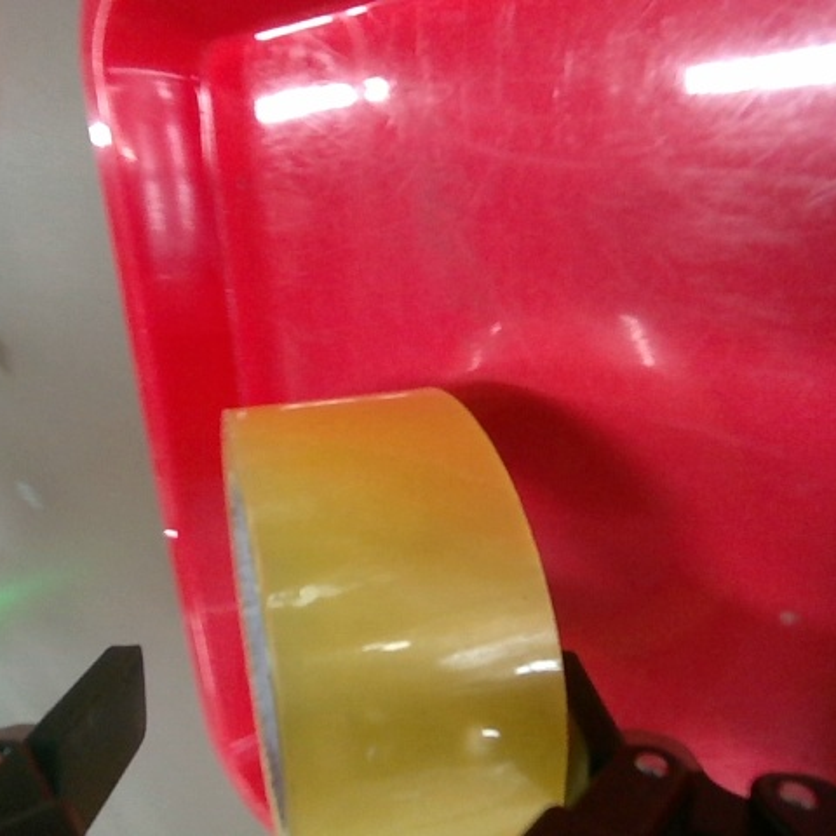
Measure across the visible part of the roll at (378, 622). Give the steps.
True size ≈ 5.2 cm
Opposite edges: (247, 640), (549, 599)
Size in pixels = √((549 - 247)² + (640 - 599)²) = 305 px
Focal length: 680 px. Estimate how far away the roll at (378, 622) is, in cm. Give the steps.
Distance = focal length × true size / size in pixels = 680 × 5.2 / 305 = 11.6 cm
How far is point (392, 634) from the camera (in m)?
0.11
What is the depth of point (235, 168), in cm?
21.6
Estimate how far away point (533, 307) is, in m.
0.16
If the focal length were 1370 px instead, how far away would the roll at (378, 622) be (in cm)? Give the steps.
Distance = focal length × true size / size in pixels = 1370 × 5.2 / 305 = 23.4 cm
